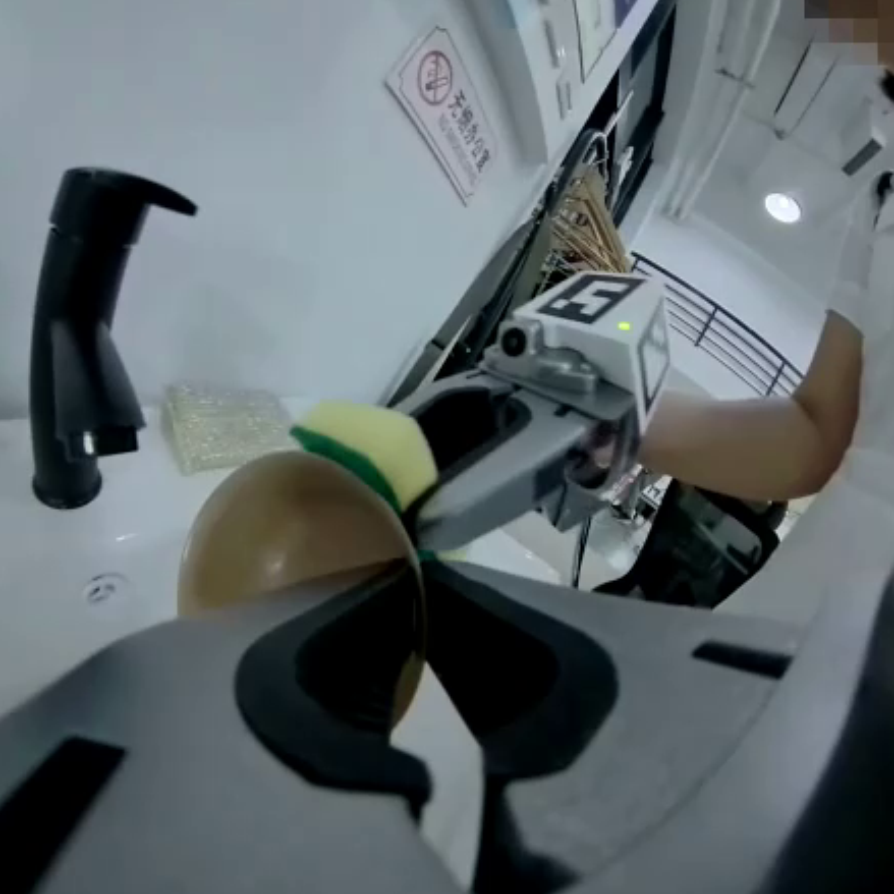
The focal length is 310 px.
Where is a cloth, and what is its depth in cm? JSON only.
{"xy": [369, 449], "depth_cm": 10.6}
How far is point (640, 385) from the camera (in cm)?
13.7
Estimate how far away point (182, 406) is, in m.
0.228
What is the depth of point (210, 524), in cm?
12.0
